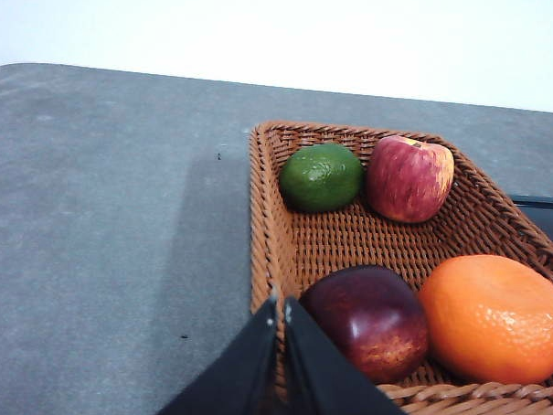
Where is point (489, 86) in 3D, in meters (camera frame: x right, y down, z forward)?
(0.380, -0.216, 0.740)

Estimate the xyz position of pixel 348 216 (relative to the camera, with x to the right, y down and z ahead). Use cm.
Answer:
(6.4, 0.8, 36.7)

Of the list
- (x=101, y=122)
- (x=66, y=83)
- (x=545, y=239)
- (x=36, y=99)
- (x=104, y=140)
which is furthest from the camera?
(x=66, y=83)

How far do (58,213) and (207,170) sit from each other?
0.146m

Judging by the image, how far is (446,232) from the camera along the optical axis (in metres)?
0.349

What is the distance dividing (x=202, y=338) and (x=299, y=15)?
56.3 cm

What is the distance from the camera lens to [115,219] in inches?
13.72

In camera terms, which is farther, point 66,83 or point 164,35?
point 164,35

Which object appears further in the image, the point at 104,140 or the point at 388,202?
the point at 104,140

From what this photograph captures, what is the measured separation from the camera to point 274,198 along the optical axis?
0.993ft

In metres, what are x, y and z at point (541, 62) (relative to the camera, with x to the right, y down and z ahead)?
(0.461, -0.252, 0.719)

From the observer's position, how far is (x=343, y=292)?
0.202m

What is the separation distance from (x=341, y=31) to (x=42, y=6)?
0.460 metres

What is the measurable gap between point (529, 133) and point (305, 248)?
20.66 inches

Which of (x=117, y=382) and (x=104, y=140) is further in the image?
(x=104, y=140)

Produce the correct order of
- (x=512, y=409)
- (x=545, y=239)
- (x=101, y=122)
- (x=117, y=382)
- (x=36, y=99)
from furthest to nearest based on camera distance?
(x=36, y=99) > (x=101, y=122) > (x=545, y=239) > (x=117, y=382) > (x=512, y=409)

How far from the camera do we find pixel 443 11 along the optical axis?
2.183ft

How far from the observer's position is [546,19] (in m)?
0.678

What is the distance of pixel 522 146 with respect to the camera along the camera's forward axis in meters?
0.598

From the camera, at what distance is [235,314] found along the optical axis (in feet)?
0.899

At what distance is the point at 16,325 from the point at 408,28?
67.1 centimetres

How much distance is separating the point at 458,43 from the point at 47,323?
713 mm

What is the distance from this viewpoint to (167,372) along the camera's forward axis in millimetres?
234
